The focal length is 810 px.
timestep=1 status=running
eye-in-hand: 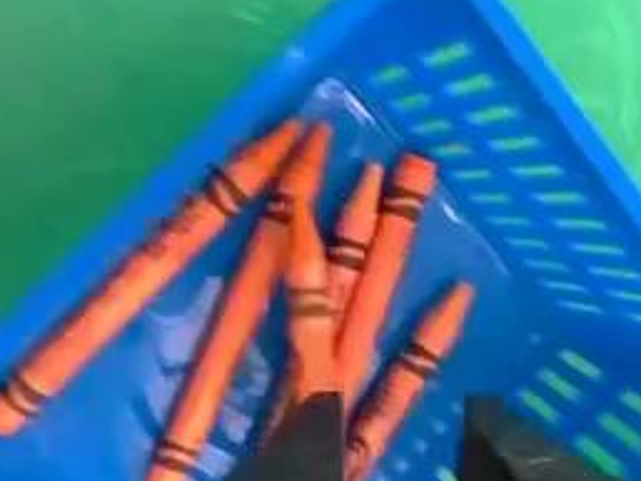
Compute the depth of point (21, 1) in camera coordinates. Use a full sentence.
Point (21, 1) lies at roughly 16.8 centimeters from the camera.
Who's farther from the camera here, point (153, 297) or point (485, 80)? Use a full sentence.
Of point (153, 297) and point (485, 80), the one farther from the camera is point (153, 297).
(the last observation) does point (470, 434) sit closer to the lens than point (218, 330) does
Yes
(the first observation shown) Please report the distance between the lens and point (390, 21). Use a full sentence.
The camera sees point (390, 21) at a depth of 14.8 centimeters.
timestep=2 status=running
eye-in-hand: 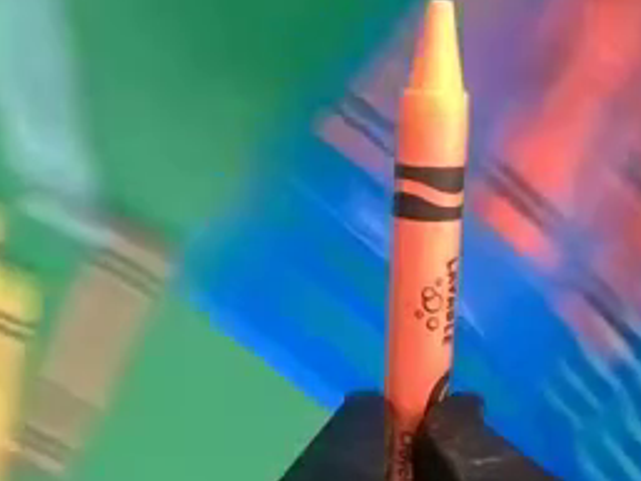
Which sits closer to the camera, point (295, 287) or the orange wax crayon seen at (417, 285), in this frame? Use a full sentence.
Comparing point (295, 287) with the orange wax crayon seen at (417, 285), the nearer to the camera is the orange wax crayon seen at (417, 285).
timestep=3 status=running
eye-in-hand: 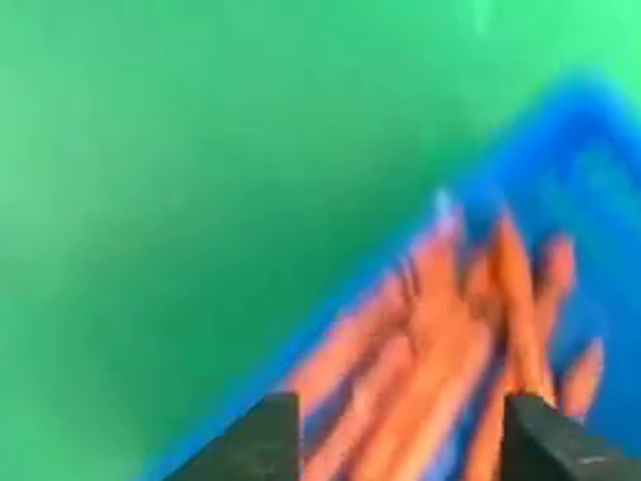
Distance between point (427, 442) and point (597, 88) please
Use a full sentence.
The distance of point (427, 442) from point (597, 88) is about 10.3 centimeters.
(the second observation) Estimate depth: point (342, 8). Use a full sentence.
The image puts point (342, 8) at a depth of 18.1 centimeters.
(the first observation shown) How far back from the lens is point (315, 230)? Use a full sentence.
Measured from the camera, point (315, 230) is 18.2 centimeters away.
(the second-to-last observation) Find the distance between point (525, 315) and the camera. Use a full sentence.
The distance between the lens and point (525, 315) is 20.2 centimeters.
